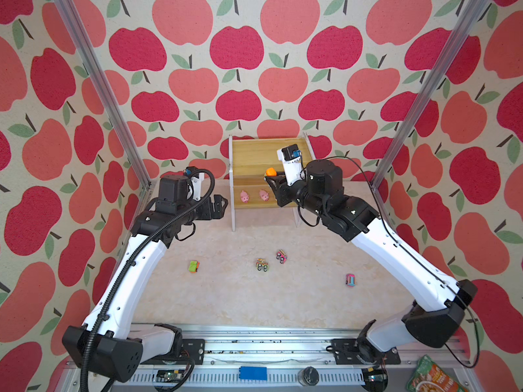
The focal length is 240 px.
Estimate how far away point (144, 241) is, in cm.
47.0
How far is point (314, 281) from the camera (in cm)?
91.2
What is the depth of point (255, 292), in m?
0.889
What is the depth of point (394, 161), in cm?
113.7
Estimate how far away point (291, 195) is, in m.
0.582
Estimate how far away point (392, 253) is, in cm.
44.0
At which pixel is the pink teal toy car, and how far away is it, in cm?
(351, 281), 87.5 cm
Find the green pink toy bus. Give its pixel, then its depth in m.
(261, 265), 0.915 m
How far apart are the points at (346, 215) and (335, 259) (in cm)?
55.5
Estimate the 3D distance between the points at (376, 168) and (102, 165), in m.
1.235
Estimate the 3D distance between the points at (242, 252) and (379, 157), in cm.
79.2
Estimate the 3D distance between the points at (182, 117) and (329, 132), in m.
0.642
